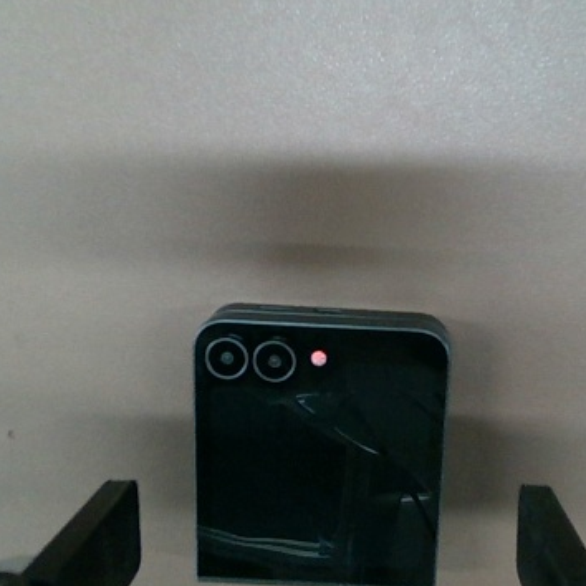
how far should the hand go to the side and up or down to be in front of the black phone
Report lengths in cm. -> 0.4 centimetres left, 2.2 centimetres up
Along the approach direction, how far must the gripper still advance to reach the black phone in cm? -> approx. 1.4 centimetres
